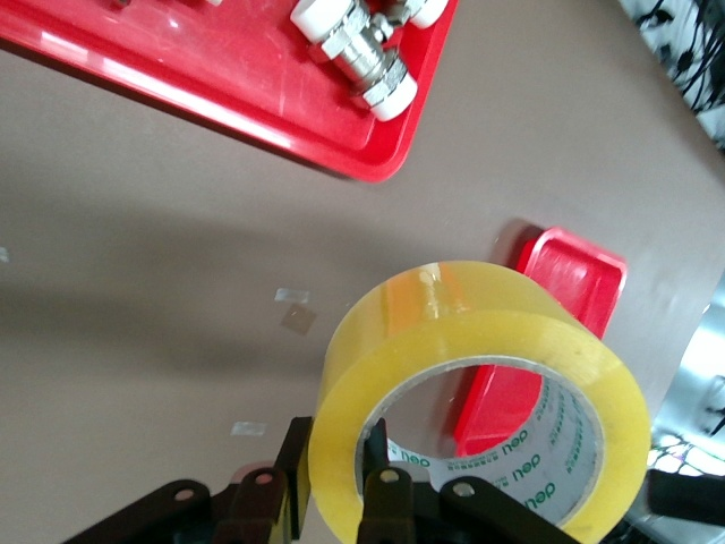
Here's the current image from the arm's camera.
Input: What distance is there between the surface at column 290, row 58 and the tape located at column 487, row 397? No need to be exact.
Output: 48 cm
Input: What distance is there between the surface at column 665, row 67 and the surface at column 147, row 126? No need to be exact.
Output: 70 cm
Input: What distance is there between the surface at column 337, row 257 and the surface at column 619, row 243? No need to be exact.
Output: 52 cm
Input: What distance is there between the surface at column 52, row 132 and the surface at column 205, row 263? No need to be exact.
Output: 13 cm
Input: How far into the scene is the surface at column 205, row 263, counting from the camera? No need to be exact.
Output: 34 cm
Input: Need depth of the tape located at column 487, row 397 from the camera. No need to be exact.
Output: 60 cm
